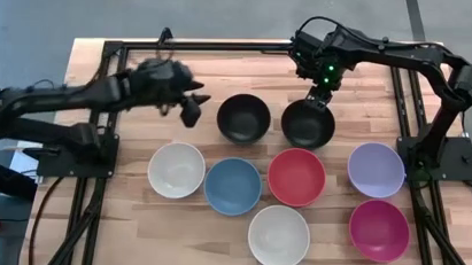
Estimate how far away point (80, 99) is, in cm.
74.5
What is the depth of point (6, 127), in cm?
69.5
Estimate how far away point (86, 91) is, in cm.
75.8
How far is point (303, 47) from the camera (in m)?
0.859
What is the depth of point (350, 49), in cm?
76.1
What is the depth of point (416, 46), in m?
0.713
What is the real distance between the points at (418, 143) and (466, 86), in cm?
26.4
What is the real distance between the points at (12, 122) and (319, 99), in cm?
67.0
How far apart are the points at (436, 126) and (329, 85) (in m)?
0.263
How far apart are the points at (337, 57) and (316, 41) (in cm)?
8.3
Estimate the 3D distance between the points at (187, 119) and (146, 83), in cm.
13.8
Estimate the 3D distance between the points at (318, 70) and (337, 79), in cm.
5.0
